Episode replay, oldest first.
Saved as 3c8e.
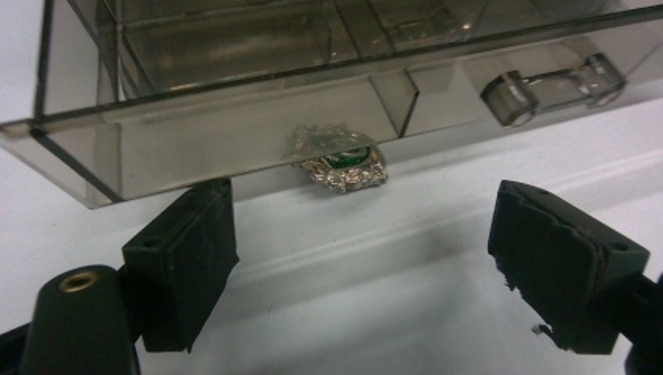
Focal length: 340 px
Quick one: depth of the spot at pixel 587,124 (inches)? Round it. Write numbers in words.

Six inches.

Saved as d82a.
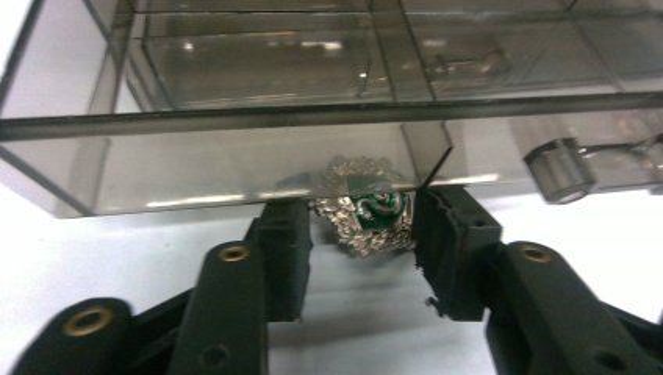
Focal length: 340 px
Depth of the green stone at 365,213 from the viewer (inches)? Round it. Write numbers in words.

Four inches.

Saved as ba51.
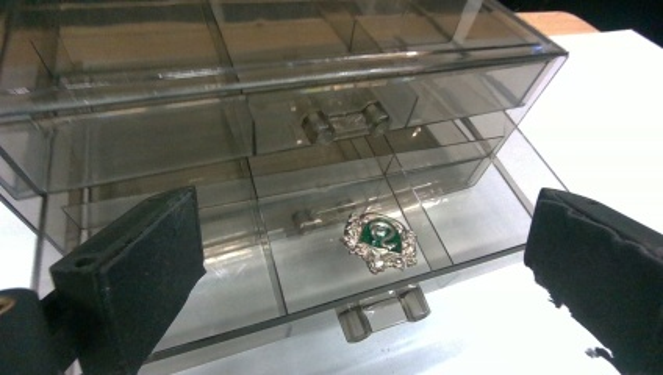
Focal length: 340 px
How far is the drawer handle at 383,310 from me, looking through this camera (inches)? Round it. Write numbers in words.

Five inches.

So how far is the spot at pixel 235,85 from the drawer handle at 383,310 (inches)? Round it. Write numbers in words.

Four inches.

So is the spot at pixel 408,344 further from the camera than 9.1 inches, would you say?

No.

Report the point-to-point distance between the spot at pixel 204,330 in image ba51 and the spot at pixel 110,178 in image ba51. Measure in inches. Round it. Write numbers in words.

Three inches.

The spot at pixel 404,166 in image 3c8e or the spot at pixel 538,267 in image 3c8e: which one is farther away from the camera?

The spot at pixel 404,166 in image 3c8e.

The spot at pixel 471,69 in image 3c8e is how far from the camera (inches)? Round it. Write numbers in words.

Three inches.

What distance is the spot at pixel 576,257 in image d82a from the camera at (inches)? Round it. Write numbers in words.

Four inches.

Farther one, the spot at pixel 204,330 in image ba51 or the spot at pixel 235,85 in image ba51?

The spot at pixel 204,330 in image ba51.

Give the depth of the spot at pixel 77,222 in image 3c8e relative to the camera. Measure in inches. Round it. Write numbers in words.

Five inches.

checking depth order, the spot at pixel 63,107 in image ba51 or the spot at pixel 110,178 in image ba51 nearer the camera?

The spot at pixel 63,107 in image ba51.

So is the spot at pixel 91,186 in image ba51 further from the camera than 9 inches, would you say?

No.

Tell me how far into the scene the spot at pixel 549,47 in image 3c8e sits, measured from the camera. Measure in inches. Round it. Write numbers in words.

Three inches.

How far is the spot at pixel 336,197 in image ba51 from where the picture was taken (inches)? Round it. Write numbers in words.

Seven inches.

